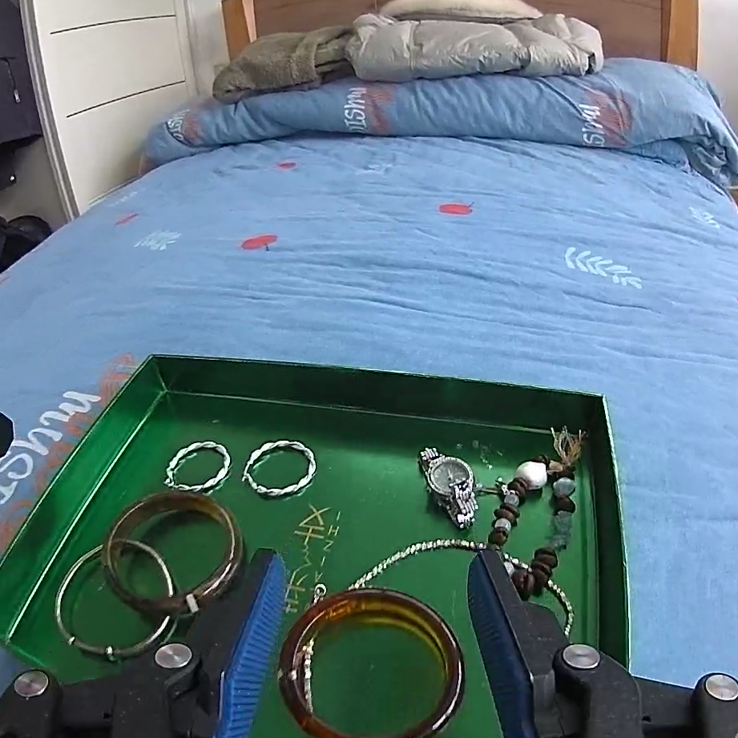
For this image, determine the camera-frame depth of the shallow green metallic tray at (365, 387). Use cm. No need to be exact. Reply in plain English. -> The distance between the lens and the shallow green metallic tray at (365, 387) is 30 centimeters.
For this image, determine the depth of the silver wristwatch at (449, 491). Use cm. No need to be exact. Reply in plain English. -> The distance between the lens and the silver wristwatch at (449, 491) is 24 centimeters.
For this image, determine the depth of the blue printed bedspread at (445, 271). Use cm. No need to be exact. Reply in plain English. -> The distance between the lens and the blue printed bedspread at (445, 271) is 46 centimeters.
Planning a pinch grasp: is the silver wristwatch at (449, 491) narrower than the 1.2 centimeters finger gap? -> No
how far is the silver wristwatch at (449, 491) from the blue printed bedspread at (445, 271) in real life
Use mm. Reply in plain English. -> The 3D distance between the blue printed bedspread at (445, 271) and the silver wristwatch at (449, 491) comes to 284 millimeters.
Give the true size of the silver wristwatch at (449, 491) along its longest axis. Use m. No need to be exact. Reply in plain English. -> In the real world, the longest dimension of the silver wristwatch at (449, 491) is about 0.04 meters.
